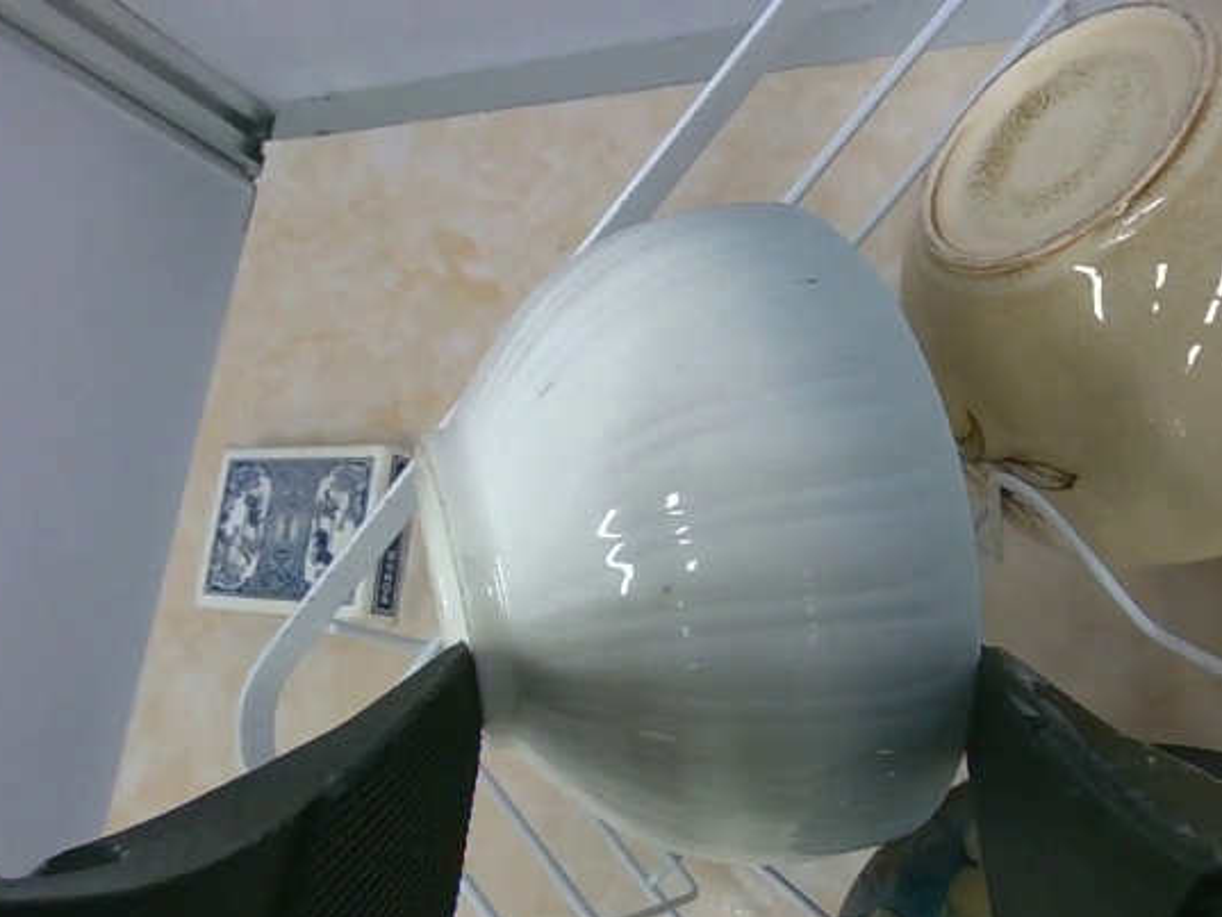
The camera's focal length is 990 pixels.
what's the camera-frame offset from the ribbed white bowl at <713, 572> to the rack at <752, 78> (left/right, up/down, forward/back)?
A. right: 1 centimetre, up: 10 centimetres, forward: 8 centimetres B. right: 1 centimetre, down: 10 centimetres, forward: 8 centimetres
A
Is the ribbed white bowl at <713, 572> wider than a width of 10 centimetres?
A. Yes B. No
B
